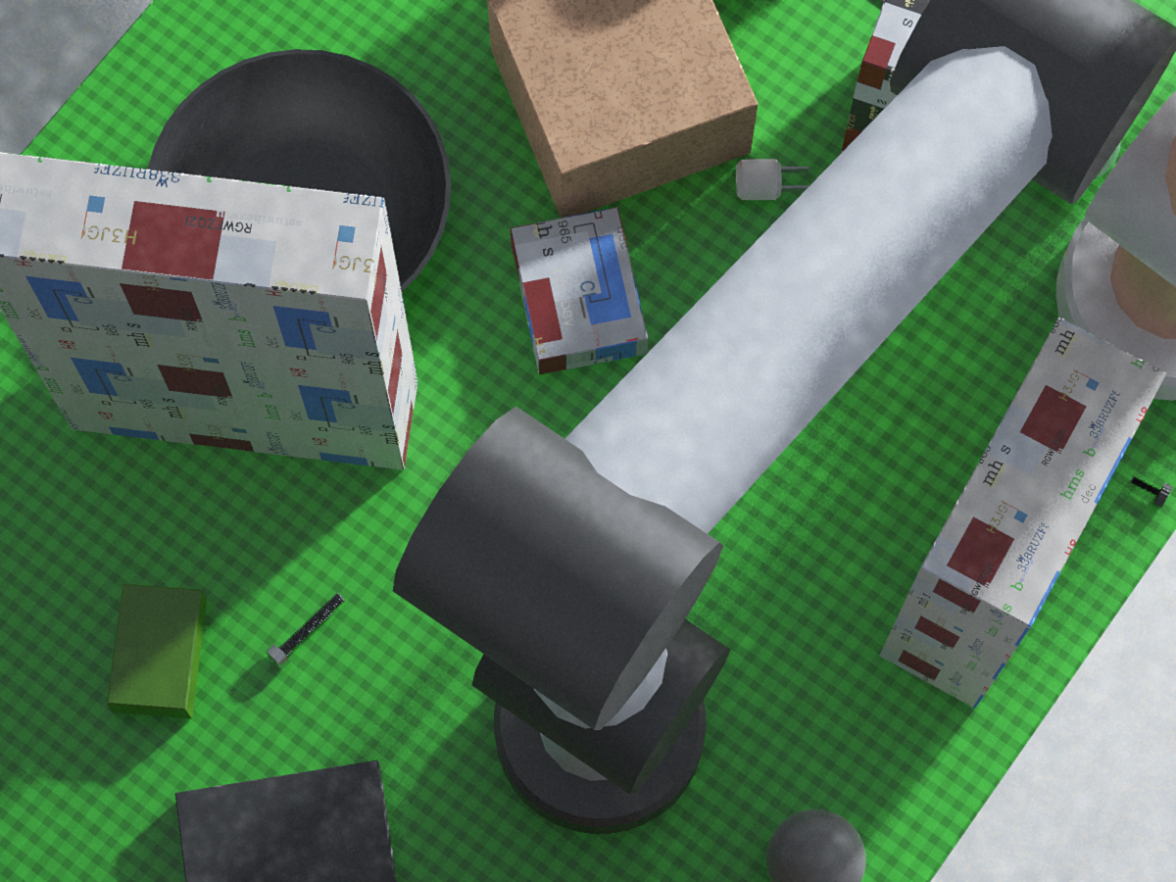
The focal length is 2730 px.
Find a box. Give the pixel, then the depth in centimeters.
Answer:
(578,291), 165.1 centimeters

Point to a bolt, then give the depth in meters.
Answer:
(303, 632), 1.607 meters

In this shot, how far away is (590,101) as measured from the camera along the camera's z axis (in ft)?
5.37

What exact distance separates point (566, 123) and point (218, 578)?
0.34m

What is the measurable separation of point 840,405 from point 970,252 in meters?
0.13

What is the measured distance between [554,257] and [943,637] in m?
0.34

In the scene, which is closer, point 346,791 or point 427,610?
point 427,610

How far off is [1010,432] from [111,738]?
0.56 m

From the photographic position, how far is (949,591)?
4.675 feet

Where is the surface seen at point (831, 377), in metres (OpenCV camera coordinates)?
(0.104, -0.027, 1.164)

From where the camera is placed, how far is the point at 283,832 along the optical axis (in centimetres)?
156.0

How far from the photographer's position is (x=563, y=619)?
1.08 metres

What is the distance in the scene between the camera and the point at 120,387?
5.110 feet

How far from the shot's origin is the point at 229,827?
5.122ft

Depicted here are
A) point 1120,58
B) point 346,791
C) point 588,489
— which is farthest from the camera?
point 346,791

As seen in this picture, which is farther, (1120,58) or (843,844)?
(843,844)

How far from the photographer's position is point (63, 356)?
1.51 meters

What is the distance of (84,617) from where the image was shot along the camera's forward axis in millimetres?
1619

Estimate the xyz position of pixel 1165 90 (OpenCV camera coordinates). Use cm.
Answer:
(36.4, -22.1, 172.1)
